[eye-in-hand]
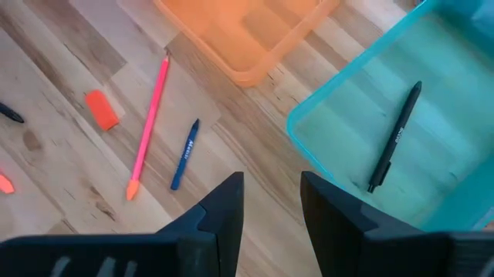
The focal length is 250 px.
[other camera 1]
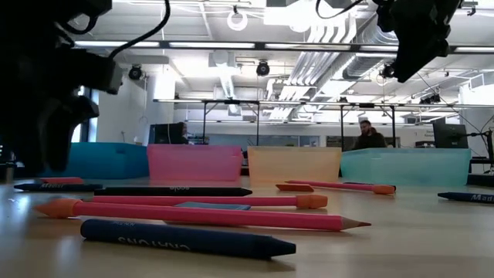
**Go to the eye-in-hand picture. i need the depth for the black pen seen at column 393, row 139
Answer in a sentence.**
From the look of it, the black pen seen at column 393, row 139 is 28.7 centimetres from the camera.

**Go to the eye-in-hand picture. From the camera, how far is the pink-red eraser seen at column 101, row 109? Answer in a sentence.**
The z-distance from the camera to the pink-red eraser seen at column 101, row 109 is 31.1 centimetres.

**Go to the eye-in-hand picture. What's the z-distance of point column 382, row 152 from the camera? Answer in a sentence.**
Point column 382, row 152 lies at roughly 29.3 centimetres from the camera.

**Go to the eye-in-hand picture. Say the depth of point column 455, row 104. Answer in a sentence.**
Point column 455, row 104 appears at a camera distance of 29.7 centimetres.

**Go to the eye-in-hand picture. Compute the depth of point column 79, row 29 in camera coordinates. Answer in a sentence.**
Point column 79, row 29 is at a depth of 32.7 centimetres.

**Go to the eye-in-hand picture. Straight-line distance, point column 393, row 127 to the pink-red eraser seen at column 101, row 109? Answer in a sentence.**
From point column 393, row 127 to the pink-red eraser seen at column 101, row 109 it is 35.9 centimetres.

